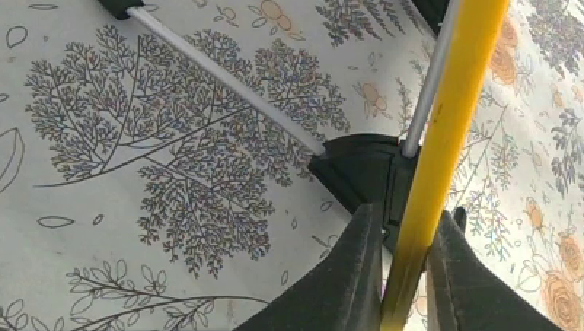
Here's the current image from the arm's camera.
> Compute the depth of the spot at pixel column 243, row 304 in camera coordinates. I need it in cm.
21.9 cm.
> If you measured straight from the spot at pixel column 70, row 317 to the spot at pixel column 165, row 53 with a ruler, what would you get? I need it in cm.
Approximately 10.2 cm.
> dist the spot at pixel column 565, row 21 to the spot at pixel column 178, row 244? I need it in cm.
It comes to 47.4 cm.
> Find the distance between the spot at pixel column 184, row 18 and the camera. I need it in cm.
The spot at pixel column 184, row 18 sits about 25.6 cm away.
> I'm wondering how far the spot at pixel column 184, row 18 is from the spot at pixel column 364, row 92. I need it in cm.
9.6 cm
